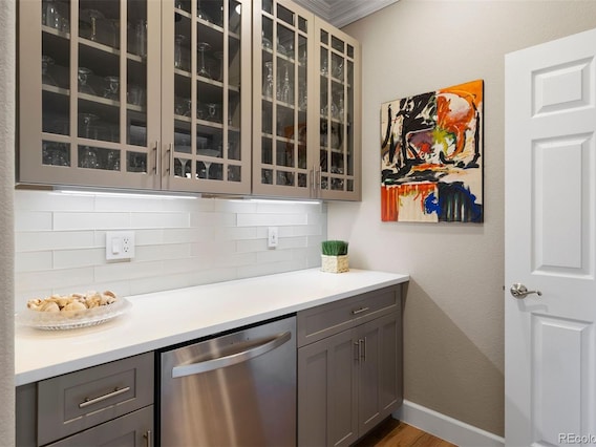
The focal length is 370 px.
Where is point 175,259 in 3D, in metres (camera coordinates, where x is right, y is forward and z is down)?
(-0.62, 1.84, 0.18)

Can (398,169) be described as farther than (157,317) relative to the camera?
Yes

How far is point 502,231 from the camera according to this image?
6.27ft

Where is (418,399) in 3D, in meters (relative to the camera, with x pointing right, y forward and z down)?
(0.73, 2.24, 1.07)

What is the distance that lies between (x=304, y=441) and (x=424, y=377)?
0.94 metres

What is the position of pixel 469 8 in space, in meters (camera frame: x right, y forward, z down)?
(0.94, 2.03, -1.18)

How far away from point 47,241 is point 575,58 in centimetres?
235

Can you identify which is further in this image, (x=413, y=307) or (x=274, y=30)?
(x=413, y=307)

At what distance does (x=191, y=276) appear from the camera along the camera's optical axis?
75.4 inches

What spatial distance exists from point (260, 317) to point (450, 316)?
1.24m

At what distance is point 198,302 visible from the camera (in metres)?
1.58

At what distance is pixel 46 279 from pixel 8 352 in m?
1.31

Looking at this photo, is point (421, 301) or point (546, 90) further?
point (421, 301)

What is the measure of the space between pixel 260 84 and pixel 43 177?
1.05 m

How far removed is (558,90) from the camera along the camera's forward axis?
1655 millimetres

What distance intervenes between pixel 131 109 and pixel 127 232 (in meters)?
0.57

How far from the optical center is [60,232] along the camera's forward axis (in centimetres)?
147

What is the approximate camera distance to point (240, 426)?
1362 millimetres

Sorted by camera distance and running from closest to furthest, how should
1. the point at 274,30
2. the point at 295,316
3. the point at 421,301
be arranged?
the point at 295,316 < the point at 274,30 < the point at 421,301

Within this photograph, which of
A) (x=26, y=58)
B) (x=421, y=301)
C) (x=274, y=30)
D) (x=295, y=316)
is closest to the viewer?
(x=26, y=58)

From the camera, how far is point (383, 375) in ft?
6.95

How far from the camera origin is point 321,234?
2.67 metres

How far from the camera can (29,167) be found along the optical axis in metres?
1.15
